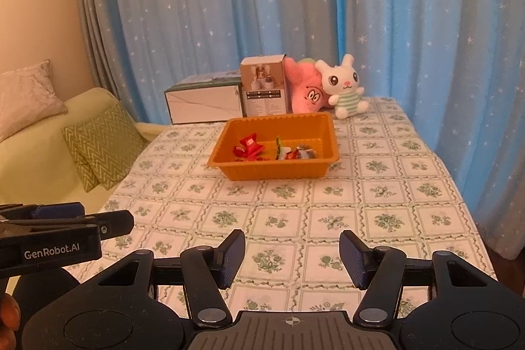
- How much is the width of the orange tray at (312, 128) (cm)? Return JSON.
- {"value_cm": 27.0}
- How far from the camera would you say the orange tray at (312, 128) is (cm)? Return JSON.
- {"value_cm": 70.1}
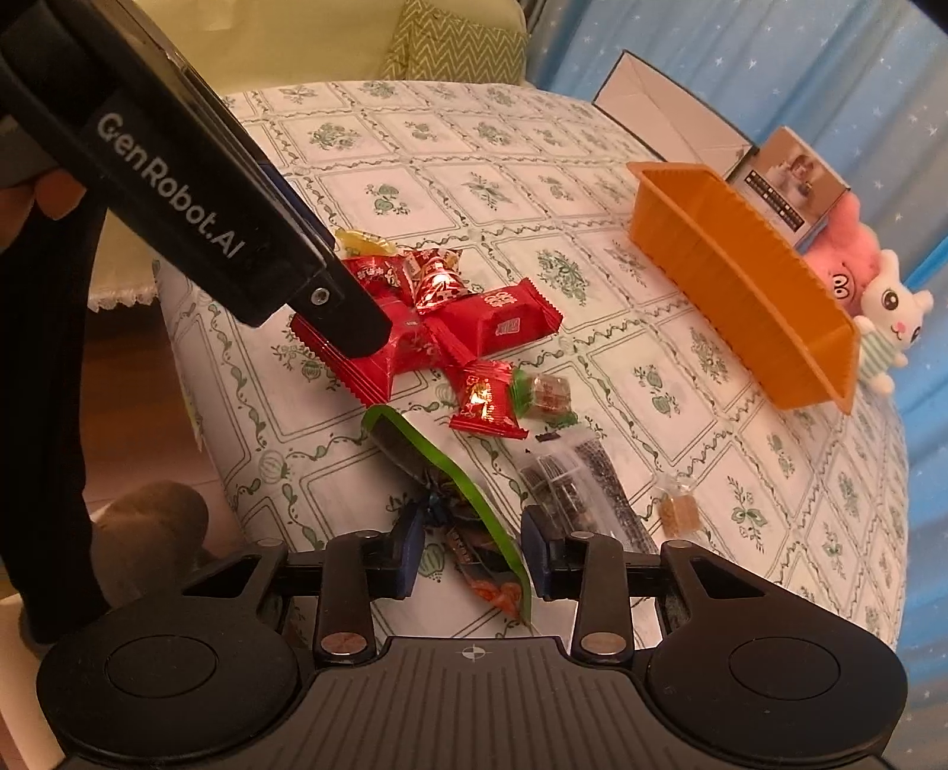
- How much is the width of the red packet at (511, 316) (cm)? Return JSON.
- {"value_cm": 3.0}
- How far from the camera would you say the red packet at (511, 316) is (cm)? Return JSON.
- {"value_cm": 20.9}
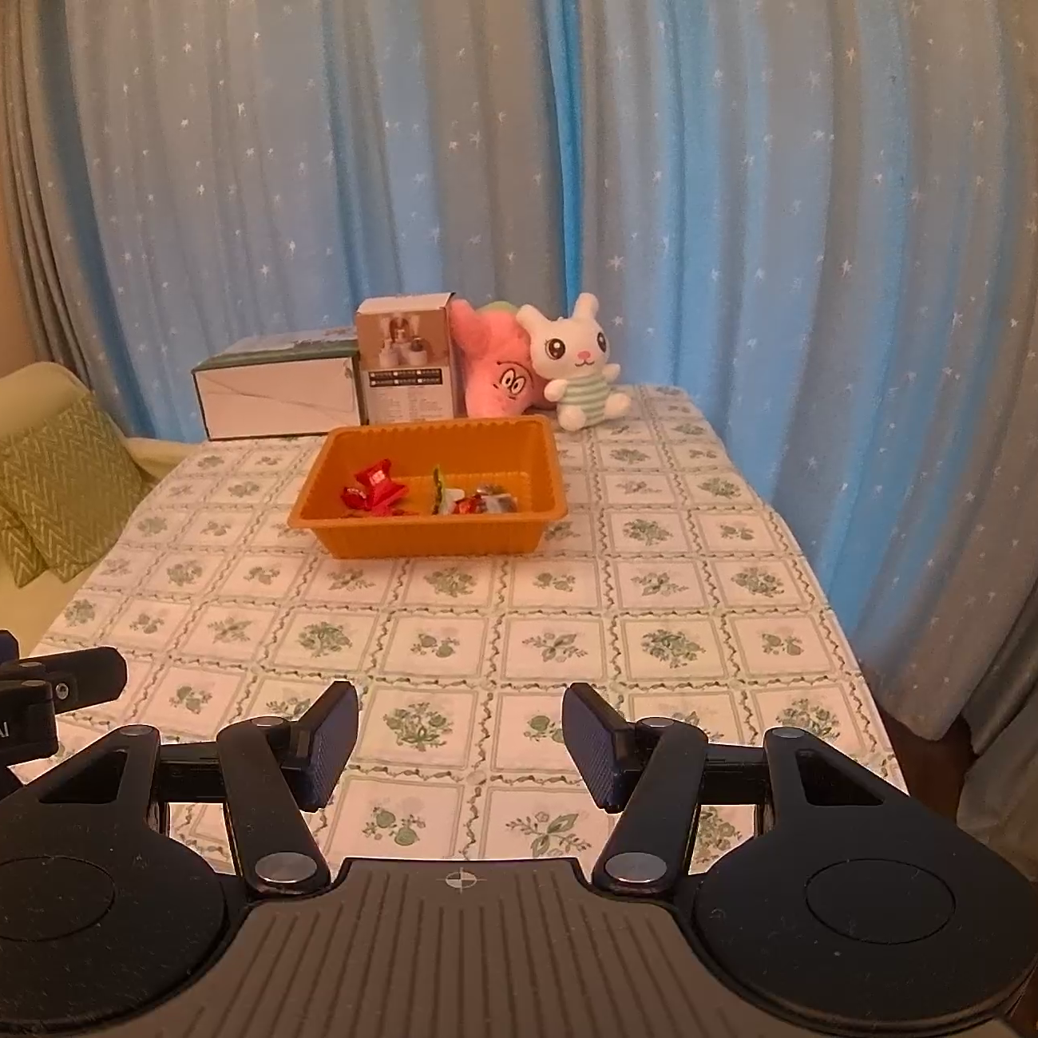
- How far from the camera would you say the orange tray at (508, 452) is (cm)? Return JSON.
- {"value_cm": 71.5}
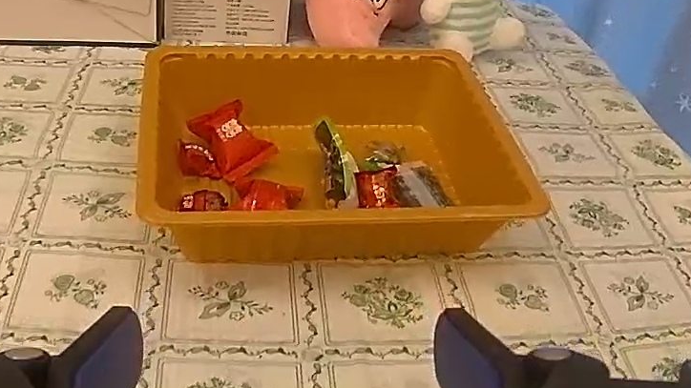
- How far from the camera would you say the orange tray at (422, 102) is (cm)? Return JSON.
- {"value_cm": 61.8}
